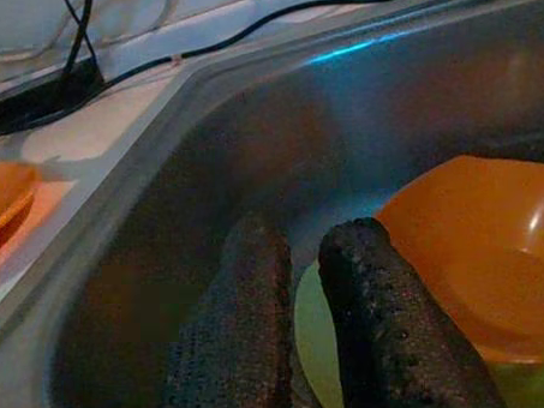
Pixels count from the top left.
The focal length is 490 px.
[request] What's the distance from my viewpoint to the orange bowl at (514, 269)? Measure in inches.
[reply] 13.7 inches.
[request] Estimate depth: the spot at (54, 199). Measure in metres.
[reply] 0.329 metres, roughly.
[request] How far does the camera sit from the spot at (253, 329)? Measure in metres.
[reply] Its depth is about 0.065 metres.
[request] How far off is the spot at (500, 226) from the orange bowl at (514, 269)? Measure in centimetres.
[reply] That's roughly 3.9 centimetres.
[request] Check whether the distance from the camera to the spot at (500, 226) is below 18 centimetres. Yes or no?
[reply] No
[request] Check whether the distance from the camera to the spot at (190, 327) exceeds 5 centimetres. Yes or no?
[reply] Yes
